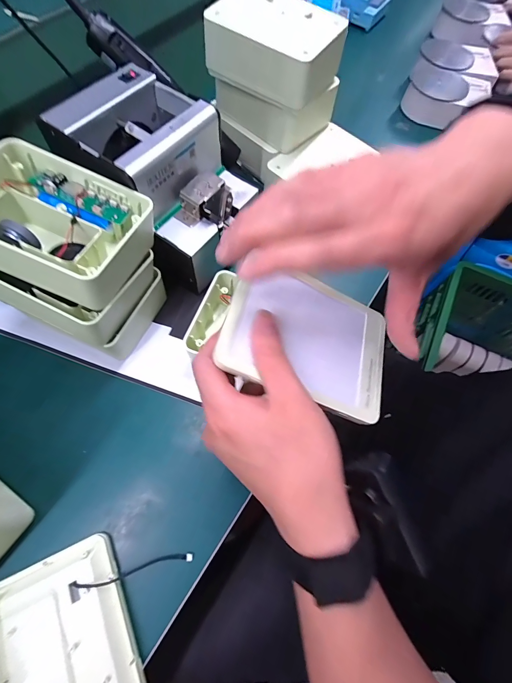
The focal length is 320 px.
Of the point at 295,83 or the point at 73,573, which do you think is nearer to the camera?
the point at 73,573

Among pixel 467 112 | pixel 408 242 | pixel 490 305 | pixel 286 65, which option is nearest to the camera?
pixel 408 242

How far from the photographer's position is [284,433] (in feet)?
0.604

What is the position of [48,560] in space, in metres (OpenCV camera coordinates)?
(-0.181, 0.190, 0.277)

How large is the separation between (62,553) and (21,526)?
1.67 inches

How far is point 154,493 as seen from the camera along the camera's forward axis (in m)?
0.316

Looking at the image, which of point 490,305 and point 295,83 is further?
point 490,305

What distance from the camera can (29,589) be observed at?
0.868 feet

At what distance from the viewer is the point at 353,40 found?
670 millimetres

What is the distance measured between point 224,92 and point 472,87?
43.9cm

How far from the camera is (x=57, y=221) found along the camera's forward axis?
11.90 inches

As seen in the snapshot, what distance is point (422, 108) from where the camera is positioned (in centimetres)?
54.4

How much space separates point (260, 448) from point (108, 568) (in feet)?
0.691

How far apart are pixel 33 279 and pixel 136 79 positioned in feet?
0.776

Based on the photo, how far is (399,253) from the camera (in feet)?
0.596

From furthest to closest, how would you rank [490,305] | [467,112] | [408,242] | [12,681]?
[490,305]
[12,681]
[467,112]
[408,242]

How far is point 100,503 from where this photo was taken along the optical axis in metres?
0.310

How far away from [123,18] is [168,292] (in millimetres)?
1074

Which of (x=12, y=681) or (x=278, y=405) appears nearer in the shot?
(x=278, y=405)

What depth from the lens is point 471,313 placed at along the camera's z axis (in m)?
0.984

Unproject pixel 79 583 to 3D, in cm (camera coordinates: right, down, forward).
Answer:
(-14.8, 20.2, 26.6)

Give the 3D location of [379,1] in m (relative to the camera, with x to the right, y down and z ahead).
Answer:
(0.256, -0.705, 0.660)

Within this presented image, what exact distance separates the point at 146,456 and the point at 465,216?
348 millimetres
